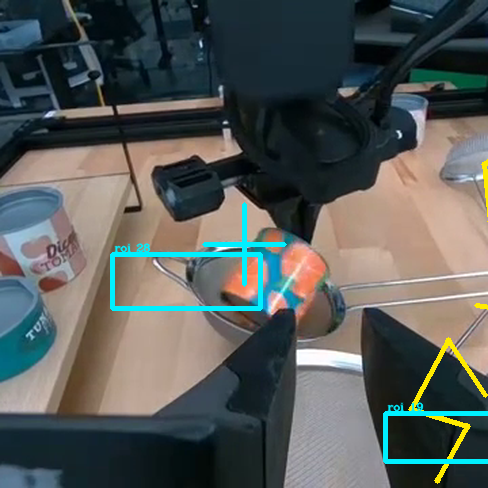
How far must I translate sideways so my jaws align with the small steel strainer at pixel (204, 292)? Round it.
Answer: left by 7 centimeters
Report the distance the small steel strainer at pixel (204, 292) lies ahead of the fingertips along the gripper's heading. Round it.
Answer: roughly 17 centimeters
